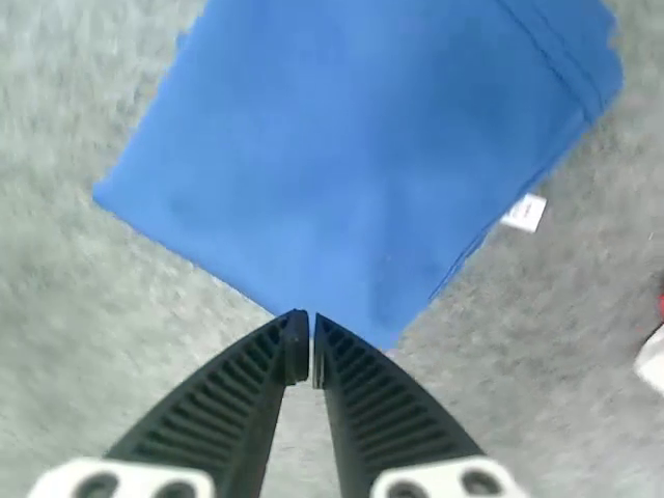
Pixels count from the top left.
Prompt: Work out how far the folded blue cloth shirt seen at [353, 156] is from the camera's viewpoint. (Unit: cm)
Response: That's 18.7 centimeters.

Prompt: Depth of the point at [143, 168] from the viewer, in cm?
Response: 18.7 centimeters from the camera.

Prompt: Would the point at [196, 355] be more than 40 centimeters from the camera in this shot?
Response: no

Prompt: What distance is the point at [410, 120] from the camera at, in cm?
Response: Maybe 18.3 centimeters.

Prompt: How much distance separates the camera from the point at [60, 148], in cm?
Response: 20.7 centimeters from the camera.

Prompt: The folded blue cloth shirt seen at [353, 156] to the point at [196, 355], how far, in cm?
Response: My estimate is 13.1 centimeters.

